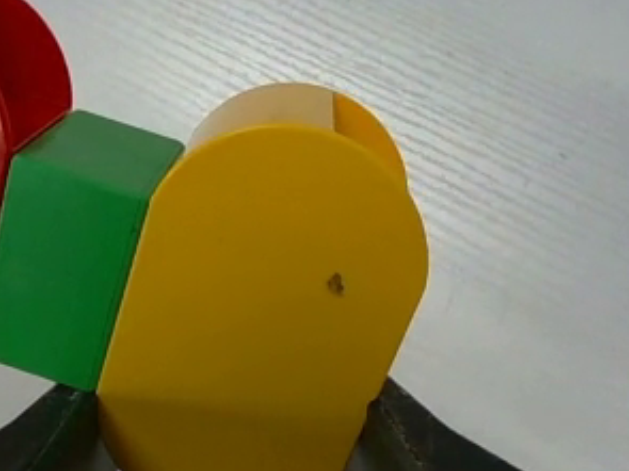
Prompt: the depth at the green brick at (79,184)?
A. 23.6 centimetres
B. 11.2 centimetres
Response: B. 11.2 centimetres

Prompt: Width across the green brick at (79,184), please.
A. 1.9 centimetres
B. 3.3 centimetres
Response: A. 1.9 centimetres

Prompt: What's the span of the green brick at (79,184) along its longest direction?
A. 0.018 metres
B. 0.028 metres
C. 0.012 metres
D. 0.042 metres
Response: D. 0.042 metres

